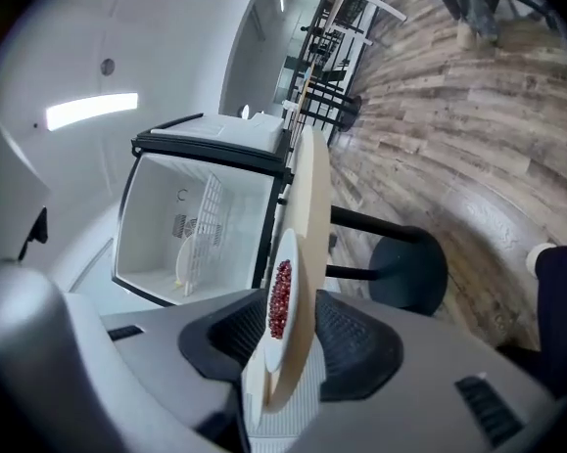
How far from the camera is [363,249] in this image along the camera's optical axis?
105.5 centimetres

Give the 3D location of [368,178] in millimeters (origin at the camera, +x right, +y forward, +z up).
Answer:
(748, 1144, 421)

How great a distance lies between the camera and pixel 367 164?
117.7 centimetres

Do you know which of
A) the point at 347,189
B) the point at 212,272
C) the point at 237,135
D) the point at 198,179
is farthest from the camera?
the point at 347,189

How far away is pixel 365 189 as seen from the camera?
1172 mm

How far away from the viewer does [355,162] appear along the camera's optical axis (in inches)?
55.07

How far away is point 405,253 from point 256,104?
4269 millimetres

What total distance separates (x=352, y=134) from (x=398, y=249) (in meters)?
1.535

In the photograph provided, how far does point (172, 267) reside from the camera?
496mm

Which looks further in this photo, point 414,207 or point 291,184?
point 414,207

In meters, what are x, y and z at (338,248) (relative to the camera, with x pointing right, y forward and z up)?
(0.558, 1.445, -0.224)

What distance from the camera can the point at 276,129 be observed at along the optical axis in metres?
0.339

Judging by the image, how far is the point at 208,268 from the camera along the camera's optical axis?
20.06 inches

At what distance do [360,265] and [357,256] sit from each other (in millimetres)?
80

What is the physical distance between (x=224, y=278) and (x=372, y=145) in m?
1.525

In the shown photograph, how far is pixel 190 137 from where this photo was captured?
30.9cm

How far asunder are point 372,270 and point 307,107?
2.522m

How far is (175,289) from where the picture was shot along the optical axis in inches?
14.67

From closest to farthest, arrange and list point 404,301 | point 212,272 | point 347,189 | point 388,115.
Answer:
point 212,272 → point 404,301 → point 388,115 → point 347,189

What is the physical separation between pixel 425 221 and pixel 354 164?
1.079 meters

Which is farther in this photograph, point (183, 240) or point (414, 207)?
point (414, 207)

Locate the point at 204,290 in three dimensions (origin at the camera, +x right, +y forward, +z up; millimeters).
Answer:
(-253, 426, -203)

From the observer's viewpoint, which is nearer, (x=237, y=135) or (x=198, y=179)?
(x=237, y=135)
